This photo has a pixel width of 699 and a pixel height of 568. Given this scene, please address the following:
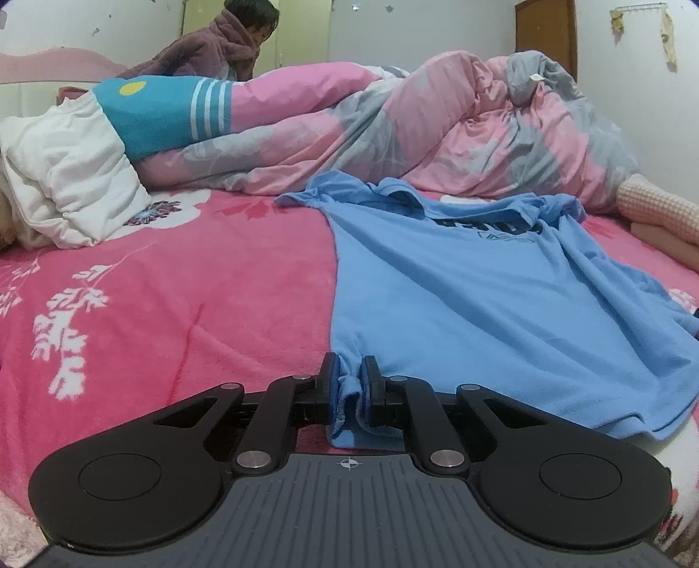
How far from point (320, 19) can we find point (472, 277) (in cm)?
220.9

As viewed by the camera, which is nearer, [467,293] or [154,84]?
[467,293]

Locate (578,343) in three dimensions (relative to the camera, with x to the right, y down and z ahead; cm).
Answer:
(14.8, 3.6, 17.3)

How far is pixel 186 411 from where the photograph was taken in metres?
0.078

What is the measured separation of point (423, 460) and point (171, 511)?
0.167 ft

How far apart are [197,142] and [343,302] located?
1.567 feet

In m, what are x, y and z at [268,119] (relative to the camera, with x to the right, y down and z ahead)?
(-0.150, -0.307, 0.527)

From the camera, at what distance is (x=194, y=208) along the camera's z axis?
1.475ft

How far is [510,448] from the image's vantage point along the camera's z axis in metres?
0.061

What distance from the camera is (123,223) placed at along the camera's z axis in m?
0.390

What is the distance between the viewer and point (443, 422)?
75 mm

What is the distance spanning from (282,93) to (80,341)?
55.0 cm

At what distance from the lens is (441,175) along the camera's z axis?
563 millimetres

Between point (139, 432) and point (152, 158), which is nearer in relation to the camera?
point (139, 432)

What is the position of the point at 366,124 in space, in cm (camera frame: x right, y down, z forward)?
(2.6, -27.8, 50.7)

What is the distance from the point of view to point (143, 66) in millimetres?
666

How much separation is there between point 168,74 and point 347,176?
74.2 cm

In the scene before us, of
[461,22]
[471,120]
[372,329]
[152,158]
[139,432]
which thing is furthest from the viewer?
[461,22]

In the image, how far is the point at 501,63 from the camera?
0.650 meters

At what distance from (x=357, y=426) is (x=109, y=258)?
30.7 centimetres

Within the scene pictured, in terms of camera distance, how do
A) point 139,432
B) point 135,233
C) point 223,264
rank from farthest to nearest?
1. point 135,233
2. point 223,264
3. point 139,432

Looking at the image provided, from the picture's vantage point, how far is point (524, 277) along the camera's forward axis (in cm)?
25.3

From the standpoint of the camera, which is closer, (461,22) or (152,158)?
(152,158)
